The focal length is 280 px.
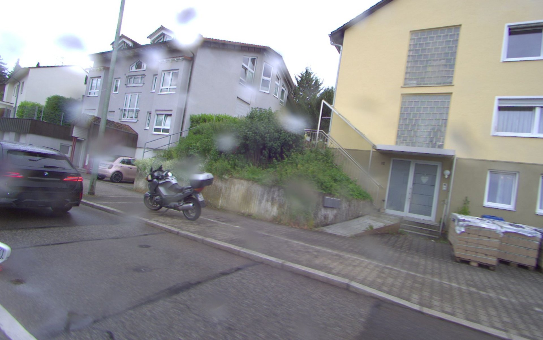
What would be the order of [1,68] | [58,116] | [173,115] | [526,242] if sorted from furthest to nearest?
[1,68], [58,116], [173,115], [526,242]

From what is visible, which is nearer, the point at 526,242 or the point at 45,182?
the point at 45,182

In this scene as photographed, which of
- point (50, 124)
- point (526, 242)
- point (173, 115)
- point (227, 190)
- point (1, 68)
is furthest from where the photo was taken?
point (1, 68)

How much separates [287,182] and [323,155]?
11.2 feet

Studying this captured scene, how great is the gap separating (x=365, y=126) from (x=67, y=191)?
37.8 ft

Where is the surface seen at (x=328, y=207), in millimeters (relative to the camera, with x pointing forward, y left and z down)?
(9358, -1858, 969)

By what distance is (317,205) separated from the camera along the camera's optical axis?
9.04 metres

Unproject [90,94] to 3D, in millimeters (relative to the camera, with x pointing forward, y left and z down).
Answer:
(25372, 16553, -7238)

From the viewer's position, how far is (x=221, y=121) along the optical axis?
15.3m

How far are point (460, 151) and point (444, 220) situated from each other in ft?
11.2

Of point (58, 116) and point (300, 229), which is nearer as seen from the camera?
point (300, 229)

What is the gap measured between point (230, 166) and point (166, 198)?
13.0 feet

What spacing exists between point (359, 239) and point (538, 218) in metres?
7.05

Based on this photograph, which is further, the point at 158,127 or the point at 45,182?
the point at 158,127

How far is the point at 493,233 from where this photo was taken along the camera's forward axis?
21.5 feet

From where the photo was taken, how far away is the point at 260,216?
9646 mm

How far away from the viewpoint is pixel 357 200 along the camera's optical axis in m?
10.3

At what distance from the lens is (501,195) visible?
10622 millimetres

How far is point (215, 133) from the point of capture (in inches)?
540

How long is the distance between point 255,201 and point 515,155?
967cm

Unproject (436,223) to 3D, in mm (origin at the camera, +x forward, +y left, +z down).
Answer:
(10704, -6296, 1700)

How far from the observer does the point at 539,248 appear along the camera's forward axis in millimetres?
6912

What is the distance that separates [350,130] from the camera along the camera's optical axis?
13.4 metres
